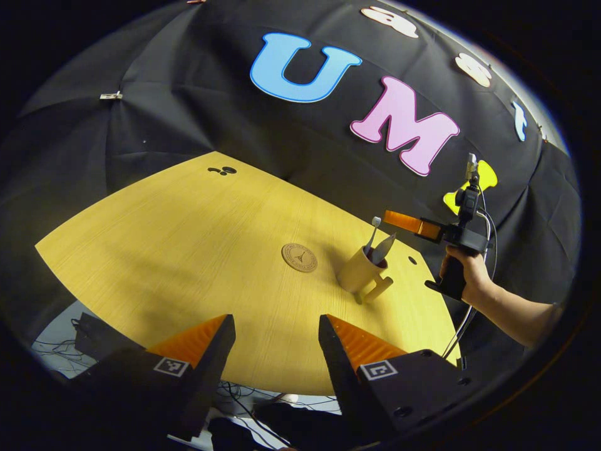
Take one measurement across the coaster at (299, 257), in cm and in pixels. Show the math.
True span ≈ 9.2 cm
Edge pixels: (282, 247), (316, 267)
Span in pixels = √((316 − 282)² + (267 − 247)²) = 39 px
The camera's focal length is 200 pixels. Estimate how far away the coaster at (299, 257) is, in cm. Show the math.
Distance = focal length × true span ÷ span in pixels = 200 × 9.2 ÷ 39 = 47.2 cm
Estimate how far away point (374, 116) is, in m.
0.51
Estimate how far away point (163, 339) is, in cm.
18.7
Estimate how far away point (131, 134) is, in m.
0.48
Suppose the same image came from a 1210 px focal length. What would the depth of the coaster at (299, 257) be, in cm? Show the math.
Distance = focal length × true span ÷ span in pixels = 1210 × 9.2 ÷ 39 = 285.4 cm
